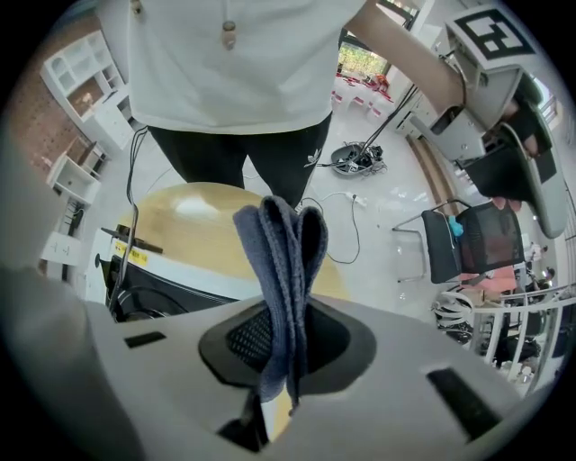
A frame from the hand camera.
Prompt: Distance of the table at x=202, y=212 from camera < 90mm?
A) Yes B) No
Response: B

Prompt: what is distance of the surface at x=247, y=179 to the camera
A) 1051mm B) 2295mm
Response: A

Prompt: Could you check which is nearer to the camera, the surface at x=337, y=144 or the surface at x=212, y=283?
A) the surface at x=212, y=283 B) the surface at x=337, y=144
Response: A

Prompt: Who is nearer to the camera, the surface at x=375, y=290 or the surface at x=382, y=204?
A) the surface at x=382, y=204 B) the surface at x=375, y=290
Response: B

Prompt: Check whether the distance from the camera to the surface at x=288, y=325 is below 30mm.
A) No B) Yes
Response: A

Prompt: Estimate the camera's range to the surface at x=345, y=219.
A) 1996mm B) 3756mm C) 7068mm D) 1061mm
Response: D

